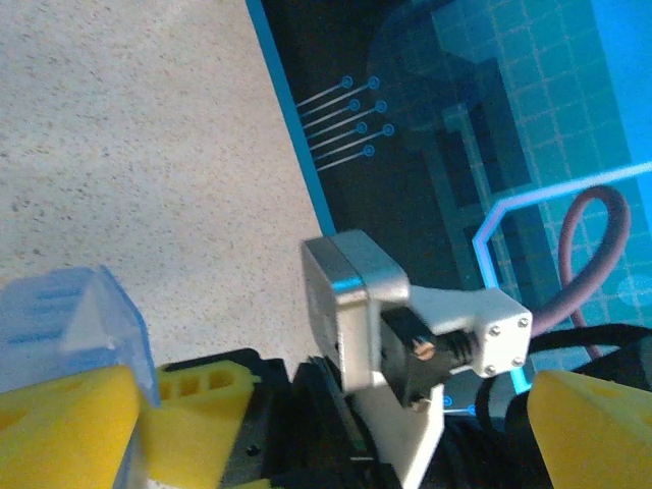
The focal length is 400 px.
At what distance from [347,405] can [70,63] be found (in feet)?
1.13

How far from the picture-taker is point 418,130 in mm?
576

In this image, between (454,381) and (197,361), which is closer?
(197,361)

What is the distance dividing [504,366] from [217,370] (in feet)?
0.35

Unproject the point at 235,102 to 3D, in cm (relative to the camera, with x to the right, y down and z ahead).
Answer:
(-11.4, -17.9, 50.1)

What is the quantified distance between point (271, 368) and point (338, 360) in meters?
0.05

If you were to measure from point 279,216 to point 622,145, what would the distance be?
17.00 inches

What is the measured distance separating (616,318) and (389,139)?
1.274 feet

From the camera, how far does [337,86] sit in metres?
0.61

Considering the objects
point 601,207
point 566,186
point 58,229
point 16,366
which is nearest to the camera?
point 16,366

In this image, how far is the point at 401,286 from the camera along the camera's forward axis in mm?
112

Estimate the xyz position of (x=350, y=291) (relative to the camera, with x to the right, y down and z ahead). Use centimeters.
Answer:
(0.7, 1.3, 11.0)

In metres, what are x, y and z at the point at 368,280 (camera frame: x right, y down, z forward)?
(0.012, 0.010, 0.111)

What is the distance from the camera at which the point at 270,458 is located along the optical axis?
16.5cm

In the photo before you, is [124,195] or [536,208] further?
[536,208]

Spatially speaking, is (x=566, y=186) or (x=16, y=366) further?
(x=566, y=186)

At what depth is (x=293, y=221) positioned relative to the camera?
1.799 feet

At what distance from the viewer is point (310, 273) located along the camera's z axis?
0.438 feet

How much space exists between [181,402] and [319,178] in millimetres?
543

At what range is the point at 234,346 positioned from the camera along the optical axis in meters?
0.40

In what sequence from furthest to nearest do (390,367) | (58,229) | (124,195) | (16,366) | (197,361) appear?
(124,195) > (58,229) > (197,361) > (390,367) > (16,366)

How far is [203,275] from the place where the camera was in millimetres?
386

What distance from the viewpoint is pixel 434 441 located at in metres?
0.12
